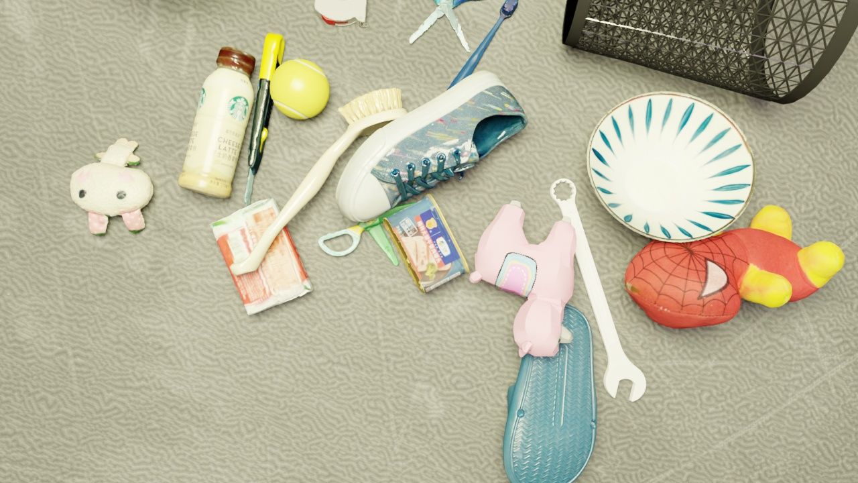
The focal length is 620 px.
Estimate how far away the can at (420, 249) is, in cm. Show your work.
Endpoints: (406, 207), (446, 283)
Physical span: about 9.5 cm
Span in pixels = sqrt((446 - 406)^2 + (283 - 207)^2) = 86 px
Distance = focal length * physical span / span in pixels = 620 * 9.5 / 86 = 68.5 cm
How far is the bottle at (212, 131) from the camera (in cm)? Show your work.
Endpoints: (240, 49), (203, 194)
Physical span: about 16.6 cm
Span in pixels = sqrt((240 - 203)^2 + (194 - 49)^2) = 150 px
Distance = focal length * physical span / span in pixels = 620 * 16.6 / 150 = 68.6 cm
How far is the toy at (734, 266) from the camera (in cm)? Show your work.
Endpoints: (638, 305), (836, 244)
Physical span: about 22.7 cm
Span in pixels = sqrt((836 - 638)^2 + (305 - 244)^2) = 207 px
Distance = focal length * physical span / span in pixels = 620 * 22.7 / 207 = 68.0 cm
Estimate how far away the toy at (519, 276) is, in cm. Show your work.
Endpoints: (518, 202), (519, 355)
Physical span: about 16.7 cm
Span in pixels = sqrt((519 - 518)^2 + (355 - 202)^2) = 153 px
Distance = focal length * physical span / span in pixels = 620 * 16.7 / 153 = 67.7 cm
